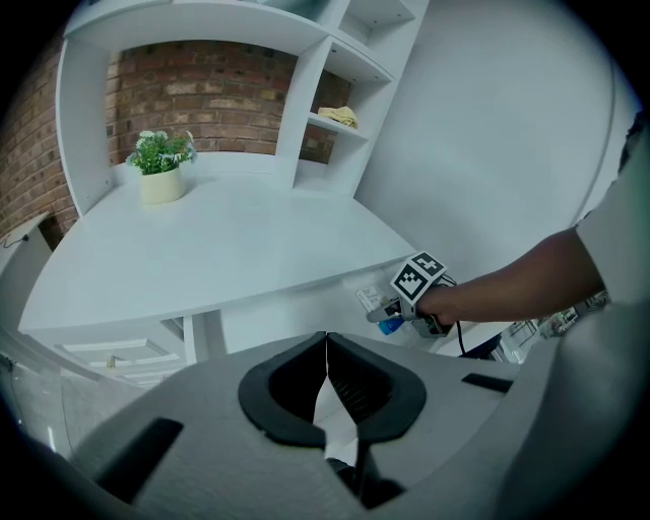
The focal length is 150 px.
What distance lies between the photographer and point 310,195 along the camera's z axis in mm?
523

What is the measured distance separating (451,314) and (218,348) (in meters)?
0.430

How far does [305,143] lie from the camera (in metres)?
0.659

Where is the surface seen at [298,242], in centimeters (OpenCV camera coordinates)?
(-5.4, -3.1, 31.6)

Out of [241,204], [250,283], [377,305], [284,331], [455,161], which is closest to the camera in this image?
[250,283]

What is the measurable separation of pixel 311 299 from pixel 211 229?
0.904 feet

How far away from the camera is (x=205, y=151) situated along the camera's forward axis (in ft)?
1.555

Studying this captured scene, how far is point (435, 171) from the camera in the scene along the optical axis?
580 millimetres

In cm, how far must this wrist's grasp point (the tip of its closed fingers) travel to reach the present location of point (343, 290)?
31.9

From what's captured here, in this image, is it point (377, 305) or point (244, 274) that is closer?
point (244, 274)

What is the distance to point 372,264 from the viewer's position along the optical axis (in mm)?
333

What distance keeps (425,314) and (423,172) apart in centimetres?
72.0

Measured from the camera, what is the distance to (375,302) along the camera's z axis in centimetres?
40.5

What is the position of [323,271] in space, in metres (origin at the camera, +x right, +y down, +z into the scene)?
(-0.001, 0.026, 0.275)

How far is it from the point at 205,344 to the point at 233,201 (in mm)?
343

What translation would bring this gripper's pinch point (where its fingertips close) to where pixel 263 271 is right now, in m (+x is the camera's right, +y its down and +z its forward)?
(-0.105, -0.030, 0.126)

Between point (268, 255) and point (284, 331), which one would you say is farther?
point (284, 331)

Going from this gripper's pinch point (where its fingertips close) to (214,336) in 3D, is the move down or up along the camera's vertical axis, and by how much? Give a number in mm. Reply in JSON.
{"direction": "down", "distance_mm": 101}

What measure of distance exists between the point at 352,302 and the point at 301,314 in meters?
0.146

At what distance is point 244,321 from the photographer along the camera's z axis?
28.5cm

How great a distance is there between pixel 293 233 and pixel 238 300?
18.7 cm

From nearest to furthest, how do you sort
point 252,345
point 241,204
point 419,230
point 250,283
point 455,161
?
point 250,283
point 252,345
point 241,204
point 455,161
point 419,230

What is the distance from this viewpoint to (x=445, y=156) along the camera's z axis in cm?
52.0

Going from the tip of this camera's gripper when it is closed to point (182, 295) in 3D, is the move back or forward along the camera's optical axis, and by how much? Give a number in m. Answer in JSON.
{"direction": "forward", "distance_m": 0.054}

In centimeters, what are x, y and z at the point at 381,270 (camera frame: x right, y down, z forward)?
(20.0, 4.8, 51.7)

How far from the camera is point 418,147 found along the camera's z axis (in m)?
0.614

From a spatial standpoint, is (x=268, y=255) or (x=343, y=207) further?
(x=343, y=207)
